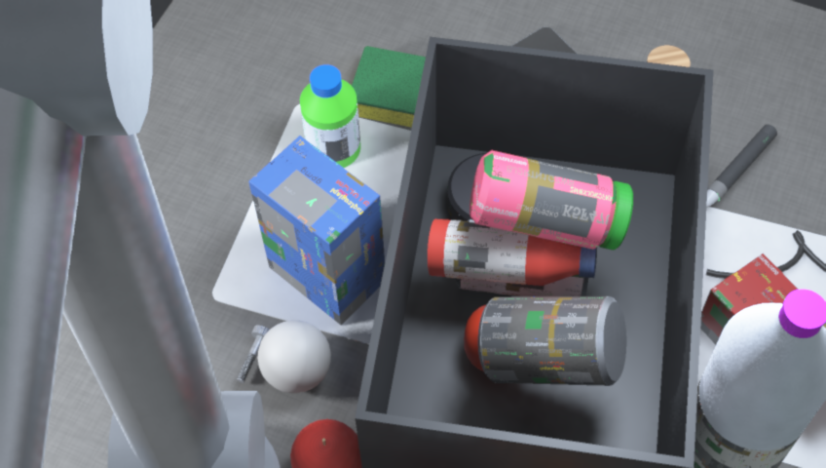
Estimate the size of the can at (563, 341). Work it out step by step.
Physical size ~ 12.4 cm
Opposite edges: (478, 341), (625, 341)
Size in the image = 625 - 478 = 147 px
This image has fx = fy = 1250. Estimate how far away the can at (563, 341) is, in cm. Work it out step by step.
Distance = focal length * physical size / size in the image = 1250 * 12.4 / 147 = 105.4 cm
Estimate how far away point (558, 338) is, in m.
1.02
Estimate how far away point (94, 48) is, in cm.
54.9
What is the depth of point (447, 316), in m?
1.20
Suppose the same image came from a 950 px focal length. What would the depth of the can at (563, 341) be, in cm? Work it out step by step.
Distance = focal length * physical size / size in the image = 950 * 12.4 / 147 = 80.1 cm
